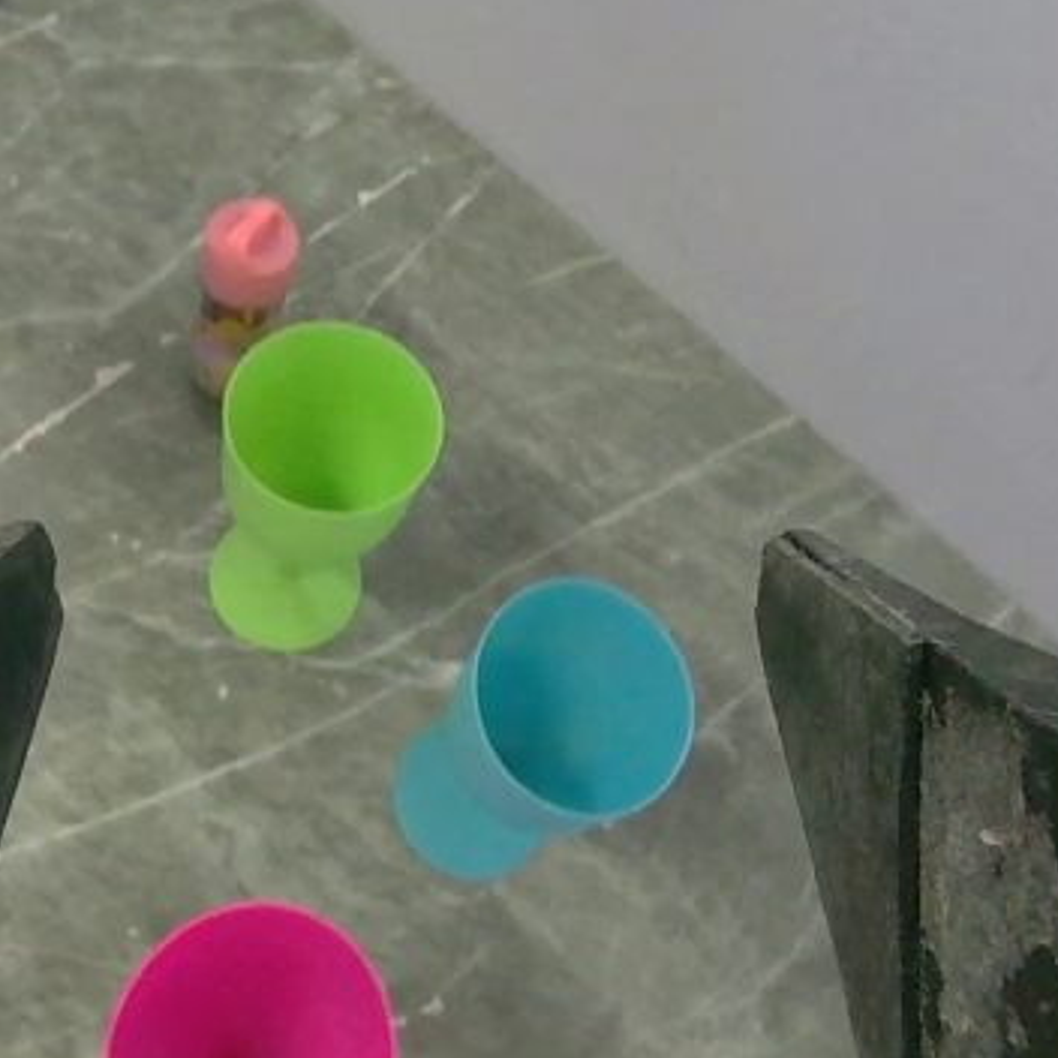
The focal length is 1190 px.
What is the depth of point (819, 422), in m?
0.699
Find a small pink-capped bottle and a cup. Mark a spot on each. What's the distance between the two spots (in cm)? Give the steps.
Small pink-capped bottle: pixel (253, 241), depth ≈ 51.9 cm
Cup: pixel (566, 731), depth ≈ 48.4 cm
Difference across the image ≈ 24.5 cm
Depth difference = 51.9 - 48.4 = 3.5 cm
Total distance = sqrt(difference across the image^2 + depth difference^2) = sqrt(24.5^2 + 3.5^2) = 24.7 cm
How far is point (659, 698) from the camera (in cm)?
43.6
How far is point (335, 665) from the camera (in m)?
0.568
